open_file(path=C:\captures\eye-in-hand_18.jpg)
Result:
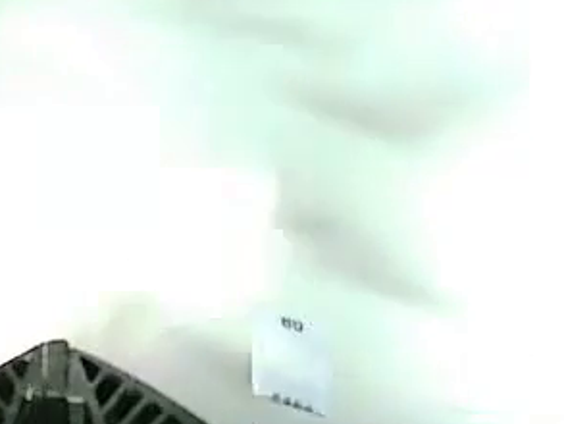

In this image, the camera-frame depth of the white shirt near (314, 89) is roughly 15.1 cm.
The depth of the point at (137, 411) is 11.0 cm.
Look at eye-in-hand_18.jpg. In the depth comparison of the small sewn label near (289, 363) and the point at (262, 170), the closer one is the point at (262, 170).
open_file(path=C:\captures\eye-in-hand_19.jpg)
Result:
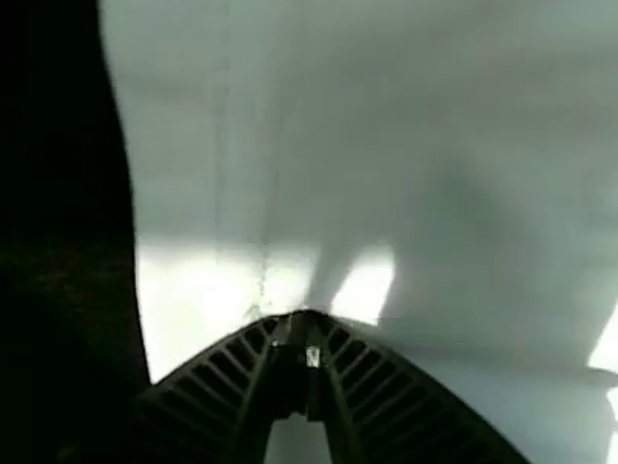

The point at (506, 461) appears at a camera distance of 8.7 cm.
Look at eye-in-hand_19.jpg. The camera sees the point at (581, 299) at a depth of 12.9 cm.
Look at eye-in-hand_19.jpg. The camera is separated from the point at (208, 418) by 9.8 cm.
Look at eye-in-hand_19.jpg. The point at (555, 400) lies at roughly 13.7 cm from the camera.
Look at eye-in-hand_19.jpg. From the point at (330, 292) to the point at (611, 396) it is 5.9 cm.
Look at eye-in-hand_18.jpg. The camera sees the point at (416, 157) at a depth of 16.1 cm.
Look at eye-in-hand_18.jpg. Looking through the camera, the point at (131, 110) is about 14.7 cm away.
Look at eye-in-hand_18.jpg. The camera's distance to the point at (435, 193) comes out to 16.7 cm.
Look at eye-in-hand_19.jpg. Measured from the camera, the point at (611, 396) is 13.5 cm away.
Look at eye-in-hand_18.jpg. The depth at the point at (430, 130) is 15.8 cm.
